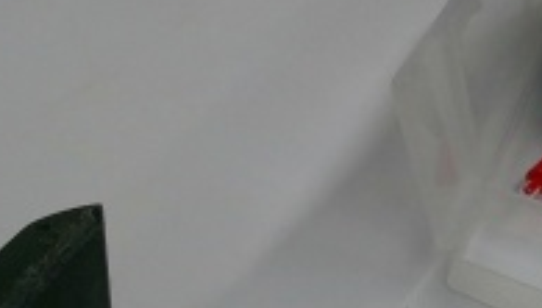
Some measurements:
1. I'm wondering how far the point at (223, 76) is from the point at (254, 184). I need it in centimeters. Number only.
8.2
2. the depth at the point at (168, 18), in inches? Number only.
14.7
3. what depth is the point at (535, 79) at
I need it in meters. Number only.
0.326
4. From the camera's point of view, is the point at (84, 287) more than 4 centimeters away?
Yep
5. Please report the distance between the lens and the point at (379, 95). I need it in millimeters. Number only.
318
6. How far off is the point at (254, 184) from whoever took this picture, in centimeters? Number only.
27.2
